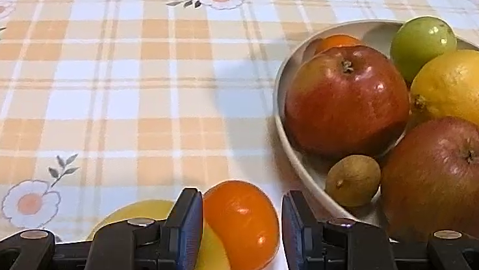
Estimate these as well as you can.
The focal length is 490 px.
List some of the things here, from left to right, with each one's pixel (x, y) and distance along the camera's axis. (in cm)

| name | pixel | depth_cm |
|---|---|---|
| orange fruit | [336, 40] | 30.0 |
| green lime | [420, 40] | 29.9 |

